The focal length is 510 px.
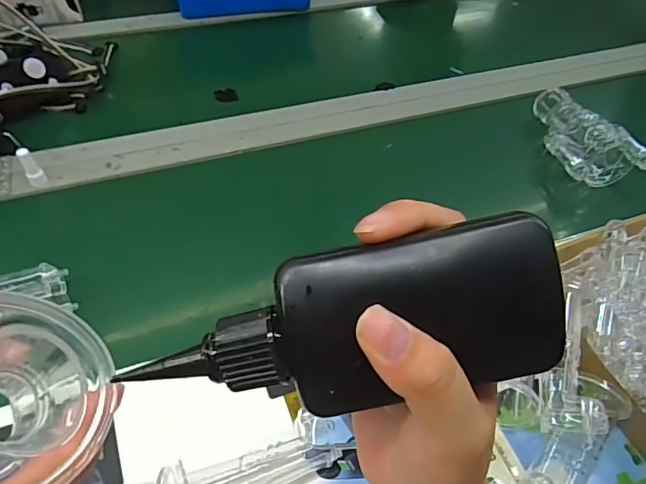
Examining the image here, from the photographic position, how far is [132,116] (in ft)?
3.334

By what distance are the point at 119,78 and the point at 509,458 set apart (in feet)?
2.943

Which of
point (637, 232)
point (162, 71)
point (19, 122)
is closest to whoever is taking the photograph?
point (637, 232)

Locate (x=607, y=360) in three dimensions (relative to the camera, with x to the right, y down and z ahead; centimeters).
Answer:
(28.7, 12.0, 47.6)

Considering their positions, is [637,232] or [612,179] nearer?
[637,232]

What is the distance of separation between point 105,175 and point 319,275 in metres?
0.632

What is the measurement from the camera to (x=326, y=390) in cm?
16.1

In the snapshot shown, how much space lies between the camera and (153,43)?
98.8 centimetres

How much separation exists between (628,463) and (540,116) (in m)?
0.546

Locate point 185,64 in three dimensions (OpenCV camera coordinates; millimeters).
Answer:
(-259, -338, 1044)

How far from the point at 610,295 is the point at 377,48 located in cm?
86.3

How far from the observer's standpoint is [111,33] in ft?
3.167

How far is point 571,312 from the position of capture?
1.475ft

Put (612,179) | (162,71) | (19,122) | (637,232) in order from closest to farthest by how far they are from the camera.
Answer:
(637,232) < (612,179) < (19,122) < (162,71)

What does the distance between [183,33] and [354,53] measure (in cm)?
37.8

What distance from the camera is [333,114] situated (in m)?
0.794

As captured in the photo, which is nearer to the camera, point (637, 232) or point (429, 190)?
point (637, 232)

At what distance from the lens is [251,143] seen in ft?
2.523

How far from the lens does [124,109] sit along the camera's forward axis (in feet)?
3.272

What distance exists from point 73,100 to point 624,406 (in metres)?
0.843

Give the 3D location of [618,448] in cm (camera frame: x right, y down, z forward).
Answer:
(28.7, 20.0, 44.9)

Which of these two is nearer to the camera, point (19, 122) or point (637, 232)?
point (637, 232)

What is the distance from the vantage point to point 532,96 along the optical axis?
828 mm
